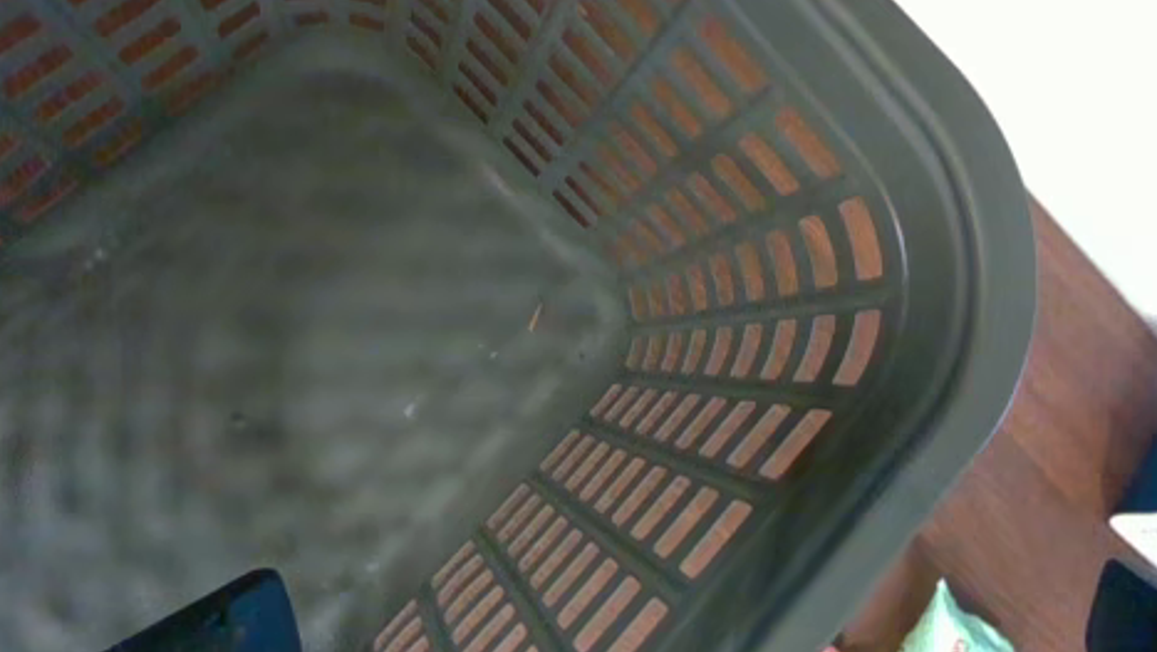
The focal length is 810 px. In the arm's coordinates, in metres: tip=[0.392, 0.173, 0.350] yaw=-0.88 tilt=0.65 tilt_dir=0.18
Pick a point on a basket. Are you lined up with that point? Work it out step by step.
Basket: pixel (467, 229)
Spot straight below the gripper: (465, 452)
Gap right in the image ≈ -0.004 m
Gap up in the image ≈ 0.115 m
Image right, in the arm's axes = (cos(yaw), sin(yaw)) = (cos(-0.88), sin(-0.88)) = (0.637, -0.771)
Image up, in the arm's axes = (-sin(yaw), cos(yaw)) = (0.771, 0.637)
Move = gap right × image right + gap up × image up = -0.004 × (0.637, -0.771) + 0.115 × (0.771, 0.637) = (0.086, 0.076) m
Goal = tip + move = (0.392, 0.173) + (0.086, 0.076) = (0.478, 0.249) m
Distance to move = √(0.086² + 0.076²) = 0.115 m
Lined up (within 0.02 m)? 0.115 ≥ 0.02, so no
